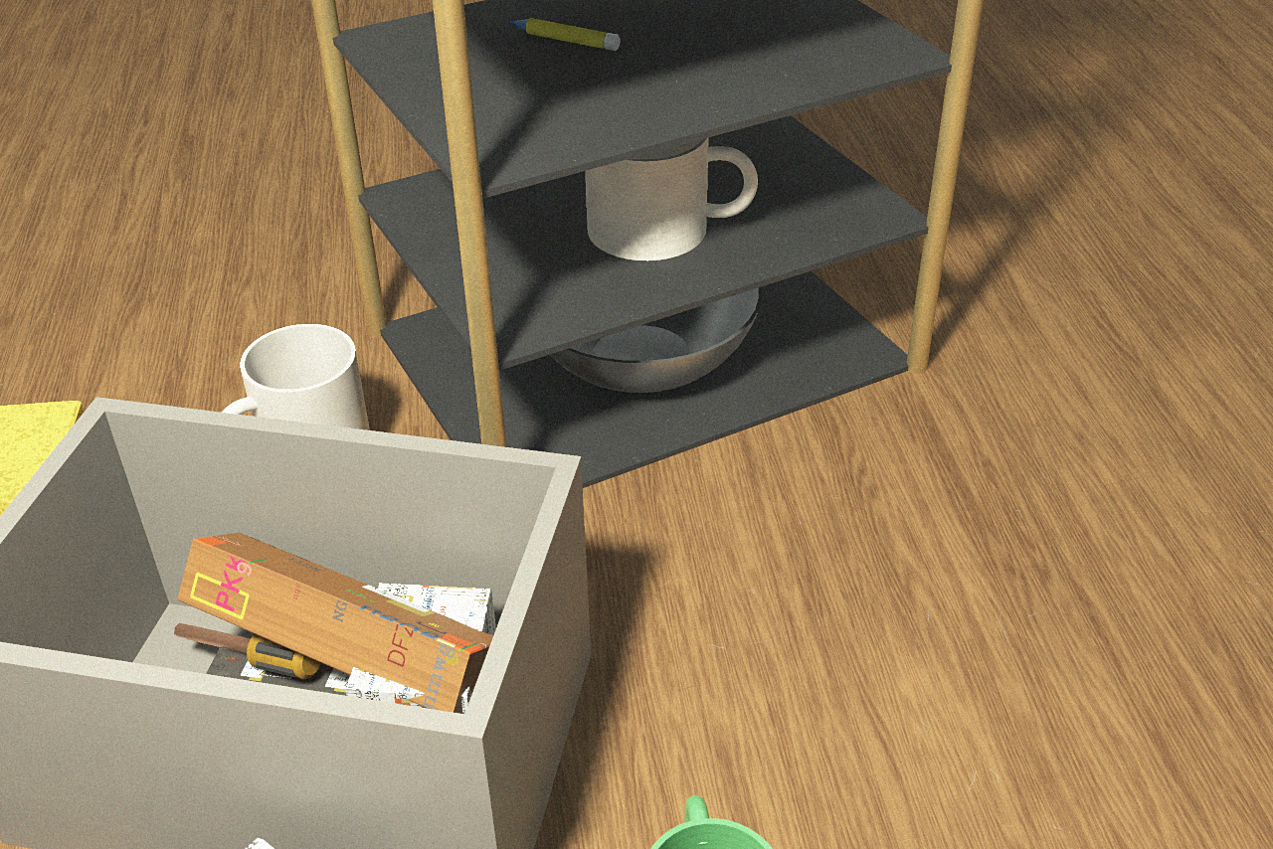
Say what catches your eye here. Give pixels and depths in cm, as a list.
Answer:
- screwdriver [255, 651]: 81.7 cm
- marker [569, 33]: 97.2 cm

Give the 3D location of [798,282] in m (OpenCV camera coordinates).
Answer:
(0.142, -0.125, 1.204)

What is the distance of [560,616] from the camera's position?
2.537 ft

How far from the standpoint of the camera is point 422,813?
0.677m

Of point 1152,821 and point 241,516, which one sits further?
point 241,516

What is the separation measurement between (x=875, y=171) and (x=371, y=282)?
20.96 inches

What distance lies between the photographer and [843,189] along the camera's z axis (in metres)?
1.072

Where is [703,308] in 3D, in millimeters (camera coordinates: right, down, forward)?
(56, -97, 1142)

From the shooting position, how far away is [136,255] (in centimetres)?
126.1

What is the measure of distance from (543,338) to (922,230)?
12.10 inches

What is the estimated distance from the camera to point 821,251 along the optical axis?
1004mm

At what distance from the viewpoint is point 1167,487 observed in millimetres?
1002

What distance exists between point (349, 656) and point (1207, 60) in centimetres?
124.7

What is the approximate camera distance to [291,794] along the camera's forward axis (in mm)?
690

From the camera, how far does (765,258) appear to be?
39.23 inches

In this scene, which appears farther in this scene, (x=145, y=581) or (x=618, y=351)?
(x=618, y=351)

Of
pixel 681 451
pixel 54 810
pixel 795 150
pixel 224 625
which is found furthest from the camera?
pixel 795 150

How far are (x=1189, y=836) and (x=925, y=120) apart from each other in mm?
869
